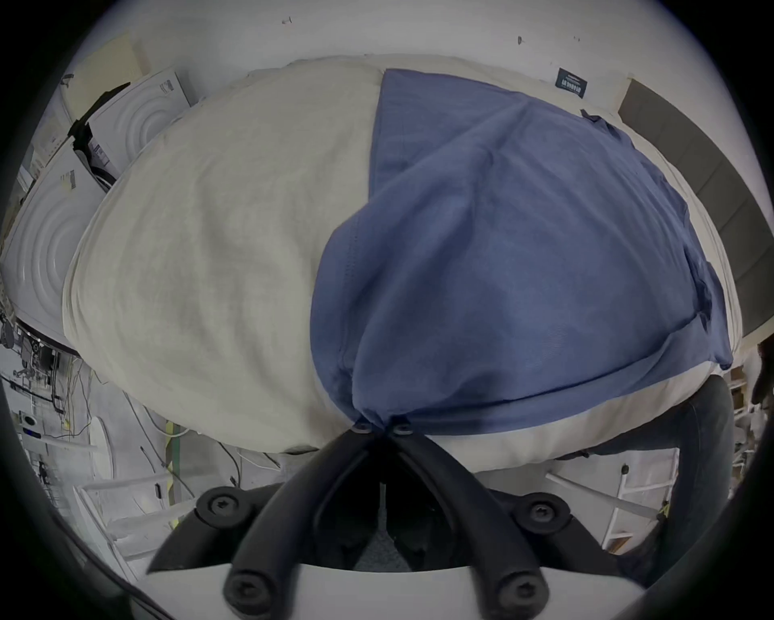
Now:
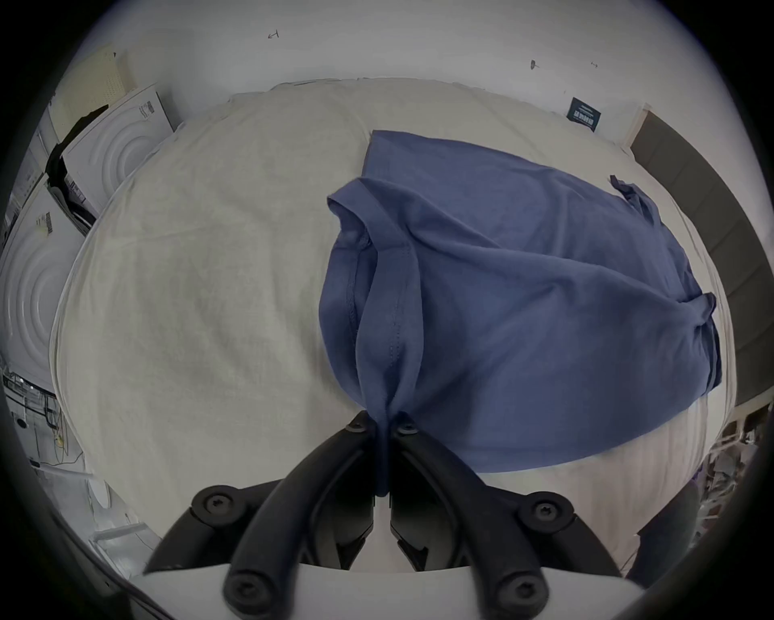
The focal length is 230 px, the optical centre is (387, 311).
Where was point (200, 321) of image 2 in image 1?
[266, 138]
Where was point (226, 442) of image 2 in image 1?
[277, 175]
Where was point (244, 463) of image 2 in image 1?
[291, 180]
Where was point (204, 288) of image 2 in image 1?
[269, 128]
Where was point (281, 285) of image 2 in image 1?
[333, 115]
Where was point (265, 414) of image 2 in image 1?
[318, 153]
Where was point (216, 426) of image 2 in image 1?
[270, 171]
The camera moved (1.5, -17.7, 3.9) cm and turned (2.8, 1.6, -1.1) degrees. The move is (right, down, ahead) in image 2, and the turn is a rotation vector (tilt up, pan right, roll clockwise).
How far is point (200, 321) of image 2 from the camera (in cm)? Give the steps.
Match in image 1: (266, 138)
Lens distortion: too large to triangulate
Depth by eye ≈ 13.4 cm
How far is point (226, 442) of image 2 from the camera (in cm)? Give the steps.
Match in image 1: (277, 175)
Lens distortion: too large to triangulate
Depth by eye ≈ 10.3 cm
